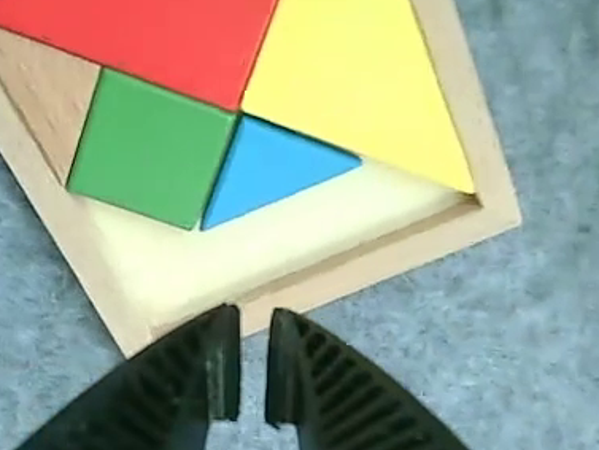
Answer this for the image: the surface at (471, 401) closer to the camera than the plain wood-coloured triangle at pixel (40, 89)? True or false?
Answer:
false
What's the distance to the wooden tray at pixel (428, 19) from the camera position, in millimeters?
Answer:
Depth: 163 mm.
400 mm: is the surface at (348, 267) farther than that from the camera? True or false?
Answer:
false
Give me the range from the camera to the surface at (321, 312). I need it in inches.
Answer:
8.2 in.
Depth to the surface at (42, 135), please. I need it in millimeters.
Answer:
Close to 174 mm.
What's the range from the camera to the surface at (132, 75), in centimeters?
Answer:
The camera is 16.8 cm from the surface at (132, 75).
